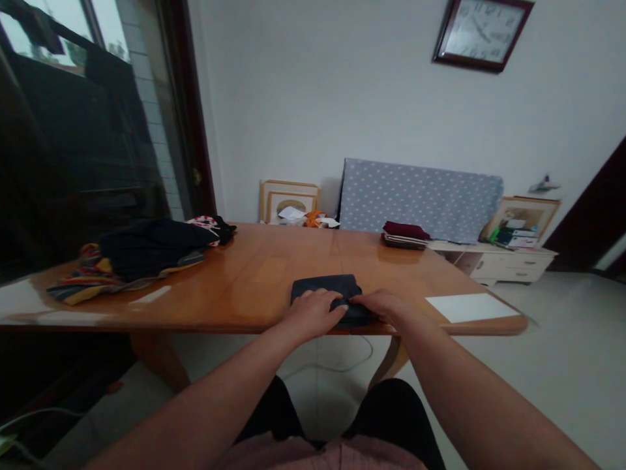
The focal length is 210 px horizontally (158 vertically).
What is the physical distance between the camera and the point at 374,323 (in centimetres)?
42.0

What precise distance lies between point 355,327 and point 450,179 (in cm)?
164.4

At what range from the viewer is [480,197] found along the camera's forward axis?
5.124 ft

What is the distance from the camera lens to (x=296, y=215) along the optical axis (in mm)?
1747

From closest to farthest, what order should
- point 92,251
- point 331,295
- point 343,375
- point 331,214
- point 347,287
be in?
point 331,295, point 347,287, point 92,251, point 343,375, point 331,214

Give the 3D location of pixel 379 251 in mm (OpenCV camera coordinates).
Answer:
(289, 95, 857)

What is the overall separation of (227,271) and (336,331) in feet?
1.22

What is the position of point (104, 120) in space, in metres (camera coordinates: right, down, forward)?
(-1.915, -1.412, 2.301)

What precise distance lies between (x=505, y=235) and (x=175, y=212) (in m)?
2.88

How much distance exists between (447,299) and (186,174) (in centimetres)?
174.8

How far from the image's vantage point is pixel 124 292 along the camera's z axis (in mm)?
537

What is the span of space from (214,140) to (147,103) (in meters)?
0.37

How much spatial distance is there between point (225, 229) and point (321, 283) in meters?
0.62

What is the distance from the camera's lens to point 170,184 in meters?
1.62

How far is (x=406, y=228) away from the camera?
918 millimetres

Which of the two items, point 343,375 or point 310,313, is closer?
point 310,313

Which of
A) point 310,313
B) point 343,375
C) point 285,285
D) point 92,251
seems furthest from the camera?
point 343,375

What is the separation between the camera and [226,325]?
0.45m

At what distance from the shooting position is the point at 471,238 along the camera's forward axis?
5.791 ft

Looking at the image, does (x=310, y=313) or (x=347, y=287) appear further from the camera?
(x=347, y=287)

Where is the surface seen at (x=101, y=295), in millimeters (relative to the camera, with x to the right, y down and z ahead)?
(-481, 186, 548)

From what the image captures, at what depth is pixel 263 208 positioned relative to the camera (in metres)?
1.91

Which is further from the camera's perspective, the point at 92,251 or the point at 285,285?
the point at 92,251
